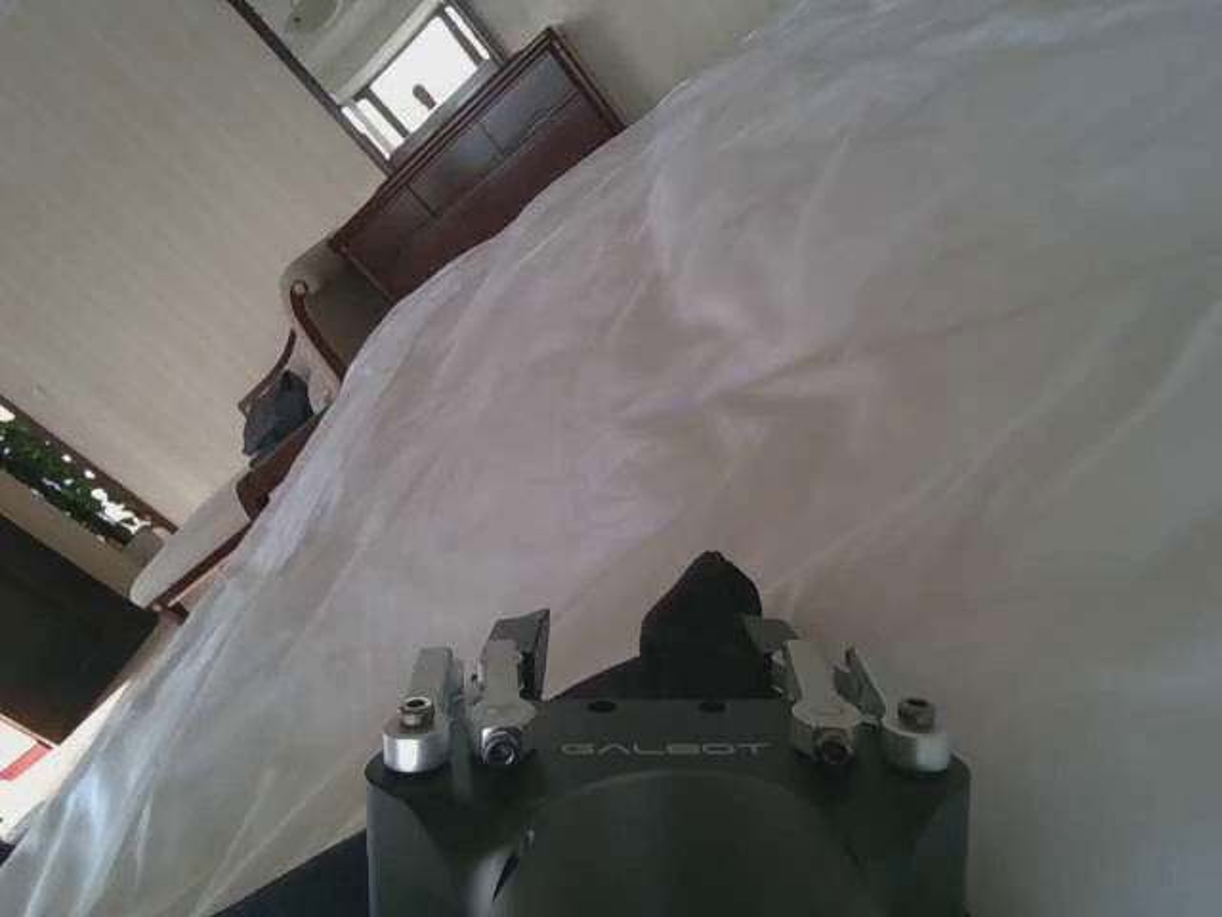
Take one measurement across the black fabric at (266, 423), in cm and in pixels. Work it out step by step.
True size ≈ 39.2 cm
Edge pixels: (243, 445), (306, 387)
Apparent size = sqrt((306 - 243)^2 + (445 - 387)^2) = 86 px
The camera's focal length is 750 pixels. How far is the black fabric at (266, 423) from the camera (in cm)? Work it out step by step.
Depth = focal length * true size / apparent size = 750 * 39.2 / 86 = 341.9 cm
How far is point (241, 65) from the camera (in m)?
3.010
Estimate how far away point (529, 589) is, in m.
0.348
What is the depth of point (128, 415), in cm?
381.8
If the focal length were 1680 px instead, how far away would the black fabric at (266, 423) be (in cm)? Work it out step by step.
Depth = focal length * true size / apparent size = 1680 * 39.2 / 86 = 765.8 cm
